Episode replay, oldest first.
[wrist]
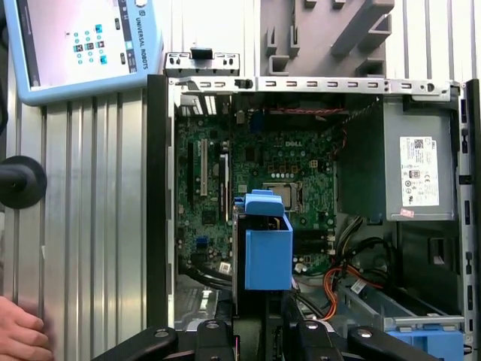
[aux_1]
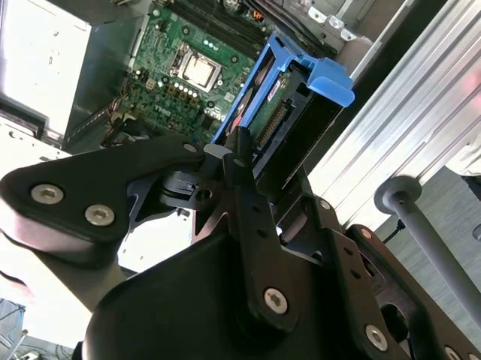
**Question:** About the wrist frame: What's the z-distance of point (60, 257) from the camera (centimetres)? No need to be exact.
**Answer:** 46 centimetres.

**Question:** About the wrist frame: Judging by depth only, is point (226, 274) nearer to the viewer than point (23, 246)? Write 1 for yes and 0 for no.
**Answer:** 1

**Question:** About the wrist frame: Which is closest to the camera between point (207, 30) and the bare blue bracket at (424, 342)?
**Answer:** The bare blue bracket at (424, 342).

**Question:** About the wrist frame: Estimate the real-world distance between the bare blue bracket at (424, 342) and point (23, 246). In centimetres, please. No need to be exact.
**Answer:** 56 centimetres.

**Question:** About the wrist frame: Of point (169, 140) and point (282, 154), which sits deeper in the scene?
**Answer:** Point (282, 154).

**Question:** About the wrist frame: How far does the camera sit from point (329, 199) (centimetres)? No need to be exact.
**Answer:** 47 centimetres.

